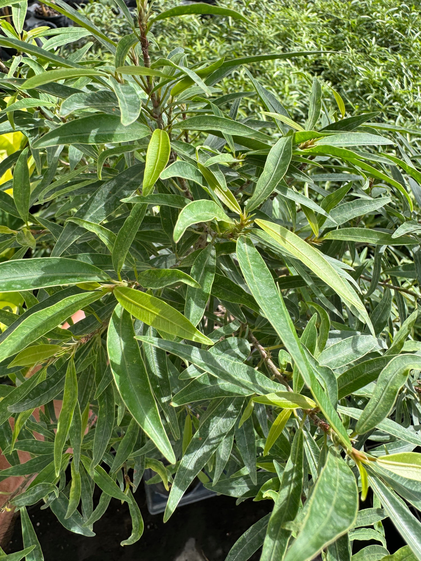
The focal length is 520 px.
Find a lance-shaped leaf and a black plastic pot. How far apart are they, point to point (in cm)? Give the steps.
Lance-shaped leaf: at (284, 325), depth ≈ 25.8 cm
Black plastic pot: at (162, 494), depth ≈ 70.1 cm
Difference in the image plane ≈ 28.3 cm
Depth difference = 70.1 − 25.8 = 44.3 cm
Total distance = √(difference in the image plane² + depth difference²) = √(28.3² + 44.3²) = 52.6 cm
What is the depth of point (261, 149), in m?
0.361
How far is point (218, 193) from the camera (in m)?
0.321
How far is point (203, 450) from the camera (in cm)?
35.4
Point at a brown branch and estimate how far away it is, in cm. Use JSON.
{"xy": [285, 382], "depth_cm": 34.6}
